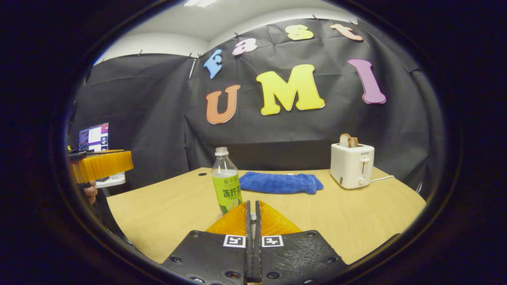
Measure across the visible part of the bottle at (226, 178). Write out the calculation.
Physical span ~ 5.4 cm
Edges: (213, 182), (238, 176)
Span in pixels = sqrt((238 - 213)**2 + (182 - 176)**2) = 26 px
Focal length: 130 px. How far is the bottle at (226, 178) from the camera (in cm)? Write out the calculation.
Depth = focal length * physical span / span in pixels = 130 * 5.4 / 26 = 27.0 cm
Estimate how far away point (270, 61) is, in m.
0.612
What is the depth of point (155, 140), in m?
0.882
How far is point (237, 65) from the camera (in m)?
0.731
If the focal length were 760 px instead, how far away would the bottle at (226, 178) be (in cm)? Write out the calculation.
Depth = focal length * physical span / span in pixels = 760 * 5.4 / 26 = 157.8 cm
